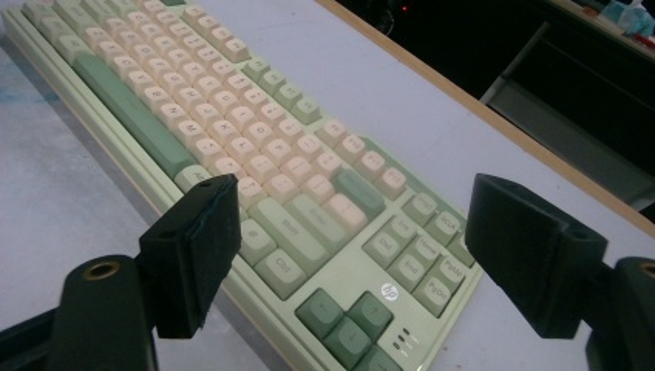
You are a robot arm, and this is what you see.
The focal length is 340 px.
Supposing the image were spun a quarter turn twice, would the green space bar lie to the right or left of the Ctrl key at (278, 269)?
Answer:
Right
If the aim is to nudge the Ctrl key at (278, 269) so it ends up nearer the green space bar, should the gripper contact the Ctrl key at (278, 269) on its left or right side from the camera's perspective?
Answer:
Right
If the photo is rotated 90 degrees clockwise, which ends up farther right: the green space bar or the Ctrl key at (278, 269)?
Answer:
The green space bar
